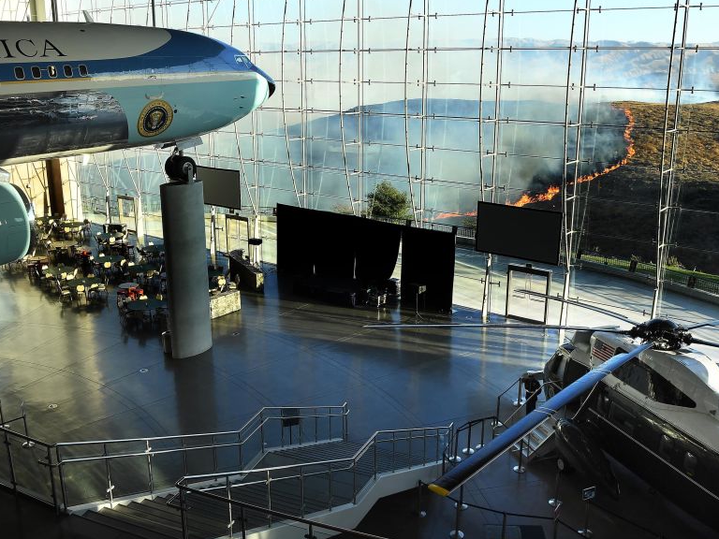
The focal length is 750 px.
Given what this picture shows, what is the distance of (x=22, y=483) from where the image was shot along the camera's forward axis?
11.4 meters

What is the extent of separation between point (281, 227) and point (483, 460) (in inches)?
690

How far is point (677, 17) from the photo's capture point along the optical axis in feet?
52.2

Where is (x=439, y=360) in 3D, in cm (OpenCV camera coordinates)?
(181, 207, 1698)

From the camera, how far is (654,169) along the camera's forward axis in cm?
1751

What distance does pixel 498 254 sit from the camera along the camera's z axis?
18.8 metres

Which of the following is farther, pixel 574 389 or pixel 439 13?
pixel 439 13

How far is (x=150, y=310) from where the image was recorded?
19.6 m

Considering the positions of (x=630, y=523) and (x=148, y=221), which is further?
(x=148, y=221)

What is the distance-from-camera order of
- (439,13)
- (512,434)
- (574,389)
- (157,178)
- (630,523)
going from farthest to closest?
(157,178), (439,13), (630,523), (574,389), (512,434)

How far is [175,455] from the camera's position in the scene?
41.3ft

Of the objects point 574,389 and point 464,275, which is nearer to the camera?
point 574,389

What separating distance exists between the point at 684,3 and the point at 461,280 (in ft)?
30.1

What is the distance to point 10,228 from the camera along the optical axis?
6.81m

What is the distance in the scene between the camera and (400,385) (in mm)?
15703

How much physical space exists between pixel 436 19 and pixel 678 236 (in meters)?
8.07

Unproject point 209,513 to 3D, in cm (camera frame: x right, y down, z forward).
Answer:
(-212, 344, 1046)

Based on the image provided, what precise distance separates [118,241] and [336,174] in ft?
27.2

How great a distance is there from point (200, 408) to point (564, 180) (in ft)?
32.8

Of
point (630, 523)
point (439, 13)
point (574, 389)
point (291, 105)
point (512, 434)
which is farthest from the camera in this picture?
point (291, 105)

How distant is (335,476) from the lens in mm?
11987

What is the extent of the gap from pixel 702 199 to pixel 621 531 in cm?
853

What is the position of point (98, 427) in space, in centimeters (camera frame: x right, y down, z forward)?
(-479, 290, 1353)
